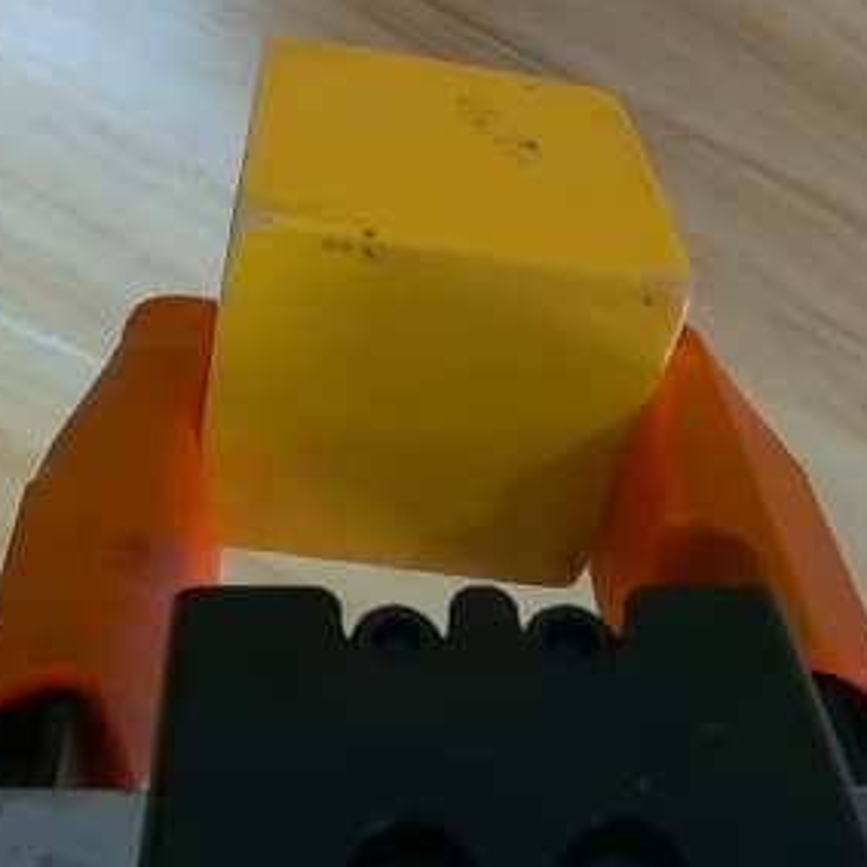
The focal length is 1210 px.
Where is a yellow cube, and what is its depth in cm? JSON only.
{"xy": [451, 317], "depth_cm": 10.8}
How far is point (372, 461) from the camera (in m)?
0.118
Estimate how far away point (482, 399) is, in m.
0.113
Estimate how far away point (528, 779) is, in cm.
6.9
